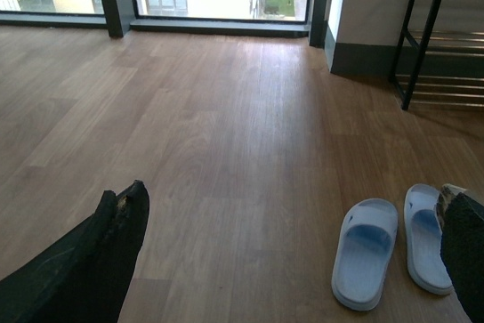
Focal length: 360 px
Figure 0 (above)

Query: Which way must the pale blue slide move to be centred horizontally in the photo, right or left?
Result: left
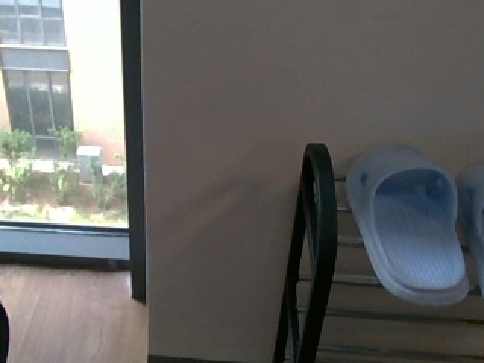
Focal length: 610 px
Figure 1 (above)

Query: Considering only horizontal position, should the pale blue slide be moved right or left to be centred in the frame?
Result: left
